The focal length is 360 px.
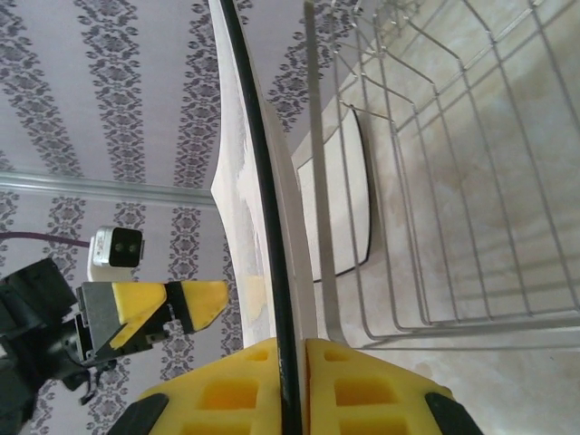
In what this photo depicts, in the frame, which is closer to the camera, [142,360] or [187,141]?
[187,141]

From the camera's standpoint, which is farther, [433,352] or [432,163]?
[432,163]

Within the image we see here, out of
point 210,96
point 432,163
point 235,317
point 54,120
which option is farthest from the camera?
point 235,317

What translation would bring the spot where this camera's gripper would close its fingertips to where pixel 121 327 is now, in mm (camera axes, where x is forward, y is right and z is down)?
(187, -134, 49)

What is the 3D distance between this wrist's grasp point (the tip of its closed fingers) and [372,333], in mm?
366

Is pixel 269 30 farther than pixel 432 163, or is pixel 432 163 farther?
pixel 269 30

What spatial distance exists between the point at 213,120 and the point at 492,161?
496mm

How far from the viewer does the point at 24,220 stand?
2.587 feet

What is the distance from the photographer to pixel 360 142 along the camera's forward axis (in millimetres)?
495

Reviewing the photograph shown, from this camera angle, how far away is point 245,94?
86mm

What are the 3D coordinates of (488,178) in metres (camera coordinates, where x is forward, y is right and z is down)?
(0.290, 0.163, -0.035)

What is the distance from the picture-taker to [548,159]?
0.245 metres

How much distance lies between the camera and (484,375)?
27.9cm

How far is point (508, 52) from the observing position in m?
0.280

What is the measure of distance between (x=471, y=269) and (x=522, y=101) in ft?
0.451

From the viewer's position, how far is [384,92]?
0.440 meters

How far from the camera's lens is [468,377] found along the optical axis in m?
0.294

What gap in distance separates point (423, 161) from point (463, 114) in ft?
0.203

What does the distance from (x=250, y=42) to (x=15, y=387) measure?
477 millimetres

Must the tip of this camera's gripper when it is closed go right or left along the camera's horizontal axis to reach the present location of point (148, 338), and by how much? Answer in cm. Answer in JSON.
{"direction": "left", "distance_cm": 14.4}

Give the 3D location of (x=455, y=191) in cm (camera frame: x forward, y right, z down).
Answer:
(32.4, 15.1, -2.7)

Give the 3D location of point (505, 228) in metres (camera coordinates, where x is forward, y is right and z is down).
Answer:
(0.272, 0.166, 0.006)

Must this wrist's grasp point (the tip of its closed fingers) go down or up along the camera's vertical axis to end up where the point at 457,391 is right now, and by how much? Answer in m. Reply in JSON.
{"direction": "down", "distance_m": 0.110}

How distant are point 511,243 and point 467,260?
4.7 centimetres

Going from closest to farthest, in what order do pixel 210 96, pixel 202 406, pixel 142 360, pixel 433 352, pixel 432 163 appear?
pixel 202 406 → pixel 433 352 → pixel 432 163 → pixel 210 96 → pixel 142 360

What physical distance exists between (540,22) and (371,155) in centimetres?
22.9

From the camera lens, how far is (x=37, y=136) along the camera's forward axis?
670mm
